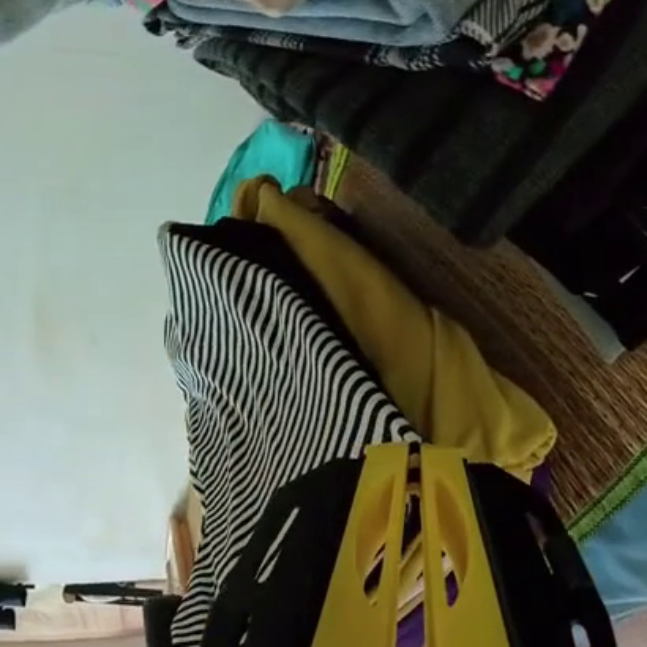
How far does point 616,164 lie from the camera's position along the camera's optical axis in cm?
15.4

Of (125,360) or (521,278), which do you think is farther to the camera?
(125,360)

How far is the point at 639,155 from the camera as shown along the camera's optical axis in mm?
151

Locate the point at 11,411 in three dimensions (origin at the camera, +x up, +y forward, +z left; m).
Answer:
(-0.186, 1.139, 0.926)

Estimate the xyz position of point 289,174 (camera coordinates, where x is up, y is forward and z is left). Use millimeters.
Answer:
(211, 631, 51)

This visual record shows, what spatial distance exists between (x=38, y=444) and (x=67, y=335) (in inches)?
16.69

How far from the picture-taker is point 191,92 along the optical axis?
888 millimetres

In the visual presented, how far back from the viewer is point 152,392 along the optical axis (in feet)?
4.184

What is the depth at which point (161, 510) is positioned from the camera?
1.558 metres

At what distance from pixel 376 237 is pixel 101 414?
1.097 m

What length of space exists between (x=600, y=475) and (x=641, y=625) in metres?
0.656

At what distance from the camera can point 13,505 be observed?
131.9 centimetres

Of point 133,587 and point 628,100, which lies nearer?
point 628,100

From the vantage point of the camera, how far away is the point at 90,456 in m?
1.327

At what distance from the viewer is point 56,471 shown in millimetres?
1308

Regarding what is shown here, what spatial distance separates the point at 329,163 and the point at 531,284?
405mm

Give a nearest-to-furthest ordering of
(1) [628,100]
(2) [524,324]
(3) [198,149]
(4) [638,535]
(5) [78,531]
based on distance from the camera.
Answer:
(1) [628,100] → (4) [638,535] → (2) [524,324] → (3) [198,149] → (5) [78,531]

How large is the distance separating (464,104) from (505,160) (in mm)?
23

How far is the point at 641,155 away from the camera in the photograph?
0.153m

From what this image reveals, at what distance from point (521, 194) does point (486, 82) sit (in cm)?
3.9

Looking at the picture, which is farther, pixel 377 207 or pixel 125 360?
pixel 125 360

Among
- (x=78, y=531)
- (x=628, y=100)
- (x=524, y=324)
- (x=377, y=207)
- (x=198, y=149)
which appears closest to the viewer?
(x=628, y=100)

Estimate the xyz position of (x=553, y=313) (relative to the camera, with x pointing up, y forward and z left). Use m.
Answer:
(0.014, 0.285, -0.158)
